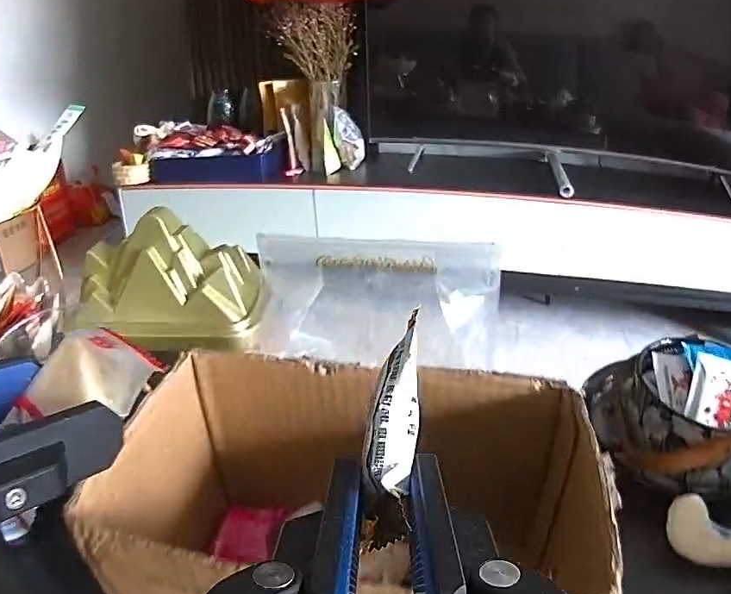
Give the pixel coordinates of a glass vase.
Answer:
(319,104)

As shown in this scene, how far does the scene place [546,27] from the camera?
4.167 feet

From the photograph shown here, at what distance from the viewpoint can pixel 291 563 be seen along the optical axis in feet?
0.266

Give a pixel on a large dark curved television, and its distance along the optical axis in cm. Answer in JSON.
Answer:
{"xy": [564, 46], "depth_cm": 128.4}

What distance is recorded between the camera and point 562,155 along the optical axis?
1.447 m

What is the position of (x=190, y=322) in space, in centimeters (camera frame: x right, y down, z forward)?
(-15.1, 2.1, 43.9)

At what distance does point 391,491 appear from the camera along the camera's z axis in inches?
4.05

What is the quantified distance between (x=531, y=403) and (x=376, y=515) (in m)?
0.197

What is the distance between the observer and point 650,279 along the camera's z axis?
122.8 centimetres

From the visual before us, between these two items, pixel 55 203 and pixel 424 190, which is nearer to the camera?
pixel 424 190

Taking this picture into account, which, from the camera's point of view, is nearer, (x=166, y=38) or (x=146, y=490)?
(x=146, y=490)

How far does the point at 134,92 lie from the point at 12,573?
3.163 meters

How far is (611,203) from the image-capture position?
3.859 ft

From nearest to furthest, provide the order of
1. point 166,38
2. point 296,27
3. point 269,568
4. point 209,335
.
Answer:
point 269,568 < point 209,335 < point 296,27 < point 166,38

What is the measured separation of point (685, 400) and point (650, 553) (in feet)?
0.426

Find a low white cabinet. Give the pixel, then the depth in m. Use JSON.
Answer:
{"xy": [538, 240], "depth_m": 1.257}

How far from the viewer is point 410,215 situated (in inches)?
51.49

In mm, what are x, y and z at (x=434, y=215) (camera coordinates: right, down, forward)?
(168, -200, 1294)

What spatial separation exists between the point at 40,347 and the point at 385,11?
4.288 ft

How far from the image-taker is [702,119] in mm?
1262
